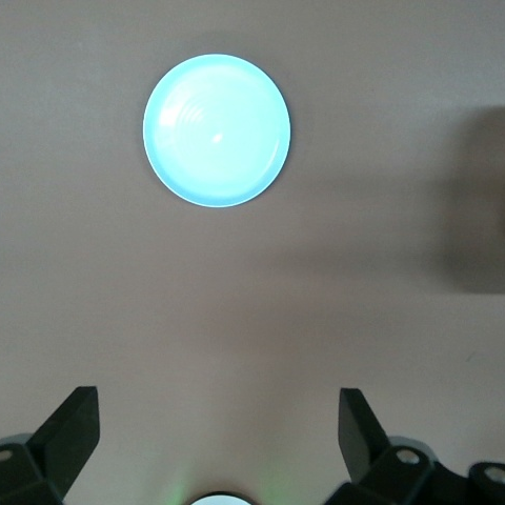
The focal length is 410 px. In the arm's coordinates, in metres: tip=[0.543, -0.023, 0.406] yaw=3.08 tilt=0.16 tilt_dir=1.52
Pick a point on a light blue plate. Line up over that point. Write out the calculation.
Light blue plate: at (216, 123)
Going straight down, the gripper lands at: (236, 230)
Gap right in the image: about -0.022 m
Gap up in the image: about 0.140 m
Image right, in the arm's axes = (cos(yaw), sin(yaw)) = (cos(3.08), sin(3.08)) = (-0.998, 0.062)
Image up, in the arm's axes = (-sin(yaw), cos(yaw)) = (-0.062, -0.998)
Move = gap right * image right + gap up * image up = -0.022 * (-0.998, 0.062) + 0.140 * (-0.062, -0.998) = (0.013, -0.141) m
Target = tip + move = (0.543, -0.023) + (0.013, -0.141) = (0.556, -0.164) m
Distance to move = sqrt(0.013^2 + (-0.141)^2) = 0.142 m
Lined up before the move (within 0.02 m)? 0.142 >= 0.02, so no
